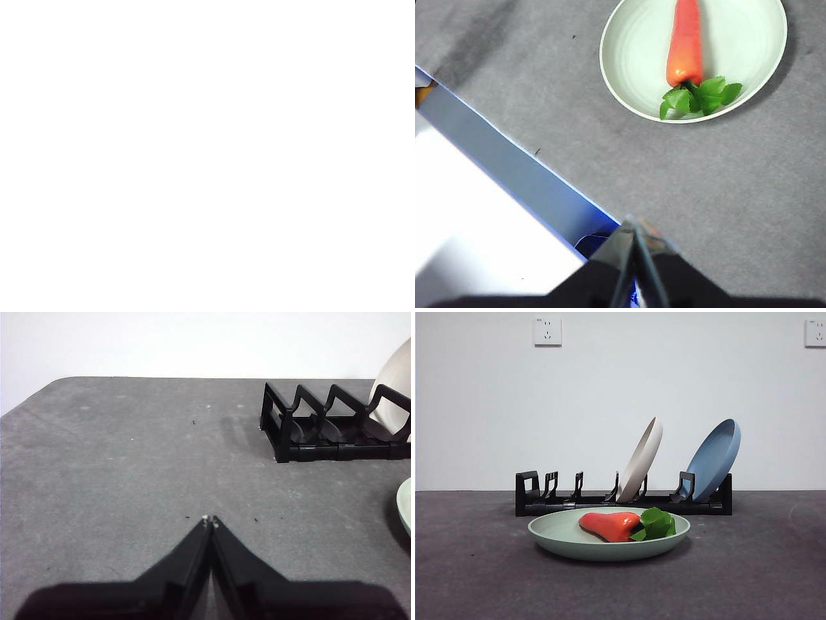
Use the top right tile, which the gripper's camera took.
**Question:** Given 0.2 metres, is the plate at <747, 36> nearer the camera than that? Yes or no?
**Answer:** no

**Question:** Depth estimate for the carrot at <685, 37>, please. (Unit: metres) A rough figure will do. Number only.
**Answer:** 0.37

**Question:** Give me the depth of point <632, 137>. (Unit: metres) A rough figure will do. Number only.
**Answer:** 0.39

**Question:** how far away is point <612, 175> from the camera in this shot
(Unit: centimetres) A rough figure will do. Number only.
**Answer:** 38

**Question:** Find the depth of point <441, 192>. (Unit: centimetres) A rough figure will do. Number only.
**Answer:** 45

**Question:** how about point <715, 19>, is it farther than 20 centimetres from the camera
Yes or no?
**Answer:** yes

